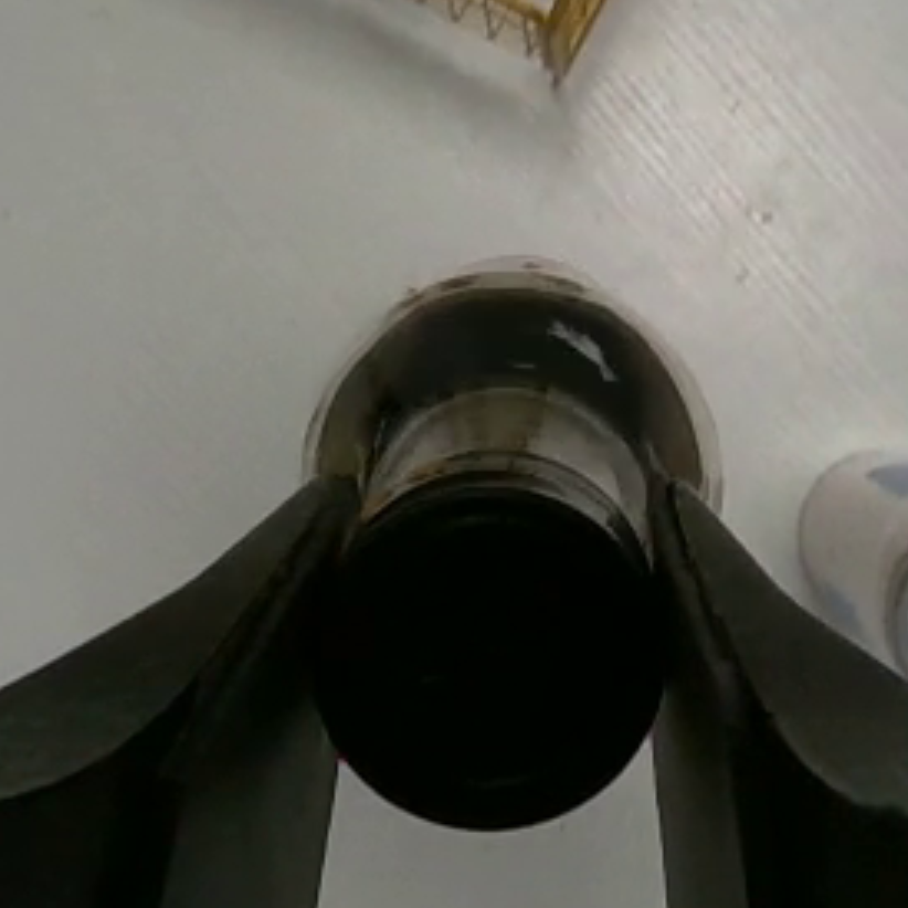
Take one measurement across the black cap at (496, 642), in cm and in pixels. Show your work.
True size ≈ 3.2 cm
Edge pixels: (430, 821), (551, 498)
Size in pixels = √((551 - 430)² + (821 - 498)²) = 345 px
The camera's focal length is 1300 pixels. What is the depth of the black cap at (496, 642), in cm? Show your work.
Depth = focal length × true size / size in pixels = 1300 × 3.2 / 345 = 12.1 cm
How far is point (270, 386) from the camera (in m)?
0.472
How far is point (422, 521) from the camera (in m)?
0.120
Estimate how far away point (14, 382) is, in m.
0.473
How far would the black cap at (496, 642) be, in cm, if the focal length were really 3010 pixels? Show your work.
Depth = focal length × true size / size in pixels = 3010 × 3.2 / 345 = 27.9 cm
